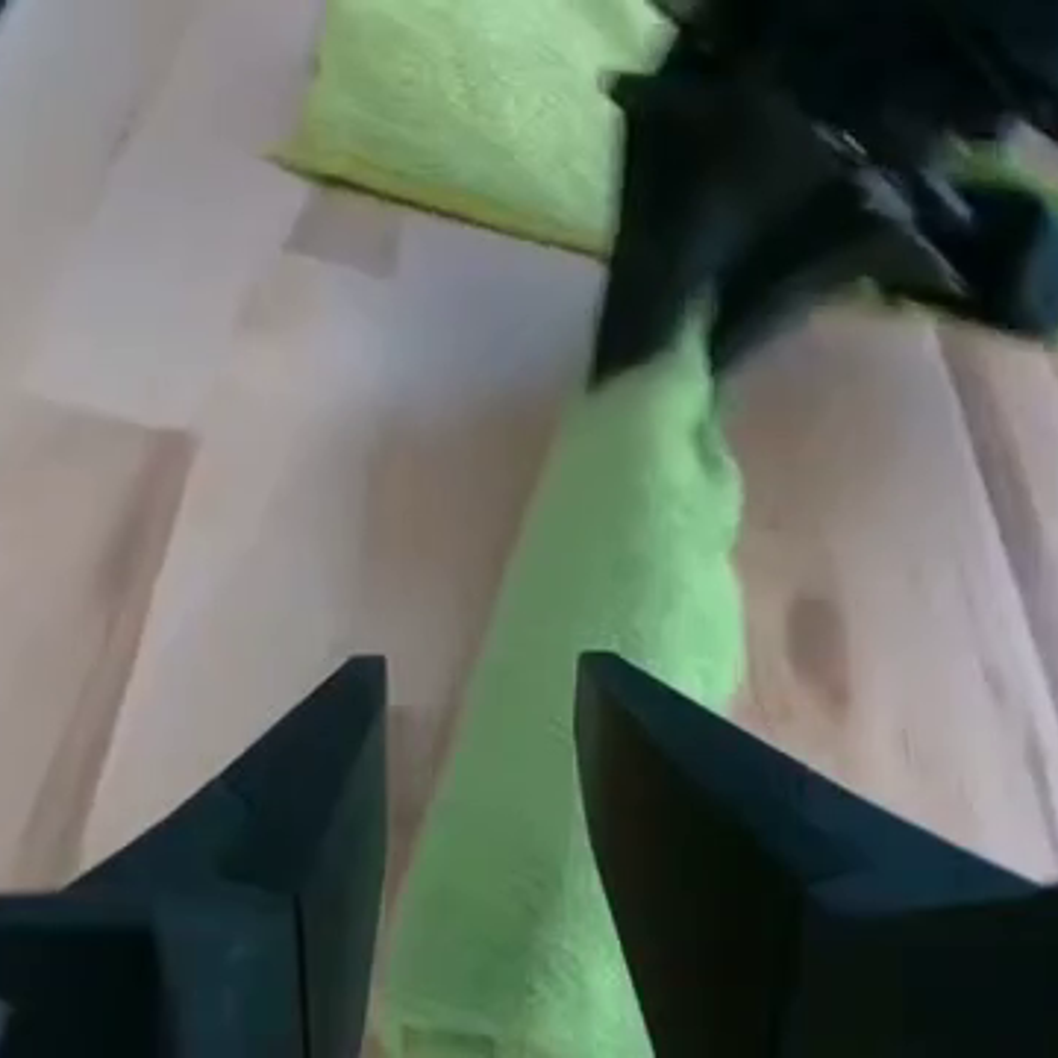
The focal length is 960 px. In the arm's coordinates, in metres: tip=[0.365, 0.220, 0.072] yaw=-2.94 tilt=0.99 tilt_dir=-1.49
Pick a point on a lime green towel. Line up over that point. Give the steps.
Lime green towel: pixel (506, 971)
Spot straight below the gripper: (365, 888)
Offset right in the picture ≈ 0.023 m
Offset up in the picture ≈ -0.015 m
Picture right, in the arm's axes = (cos(yaw), sin(yaw)) = (cos(-2.94), sin(-2.94)) = (-0.980, -0.200)
Picture up, in the arm's axes = (-sin(yaw), cos(yaw)) = (0.200, -0.980)
Move = offset right × picture right + offset up × picture up = 0.023 × (-0.980, -0.200) + (-0.015) × (0.200, -0.980) = (-0.026, 0.010) m
Goal = tip + move = (0.365, 0.220) + (-0.026, 0.010) = (0.339, 0.230) m
Distance to move = √((-0.026)² + 0.010²) = 0.028 m
Lined up already (within 0.02 m)? 0.028 ≥ 0.02, so no
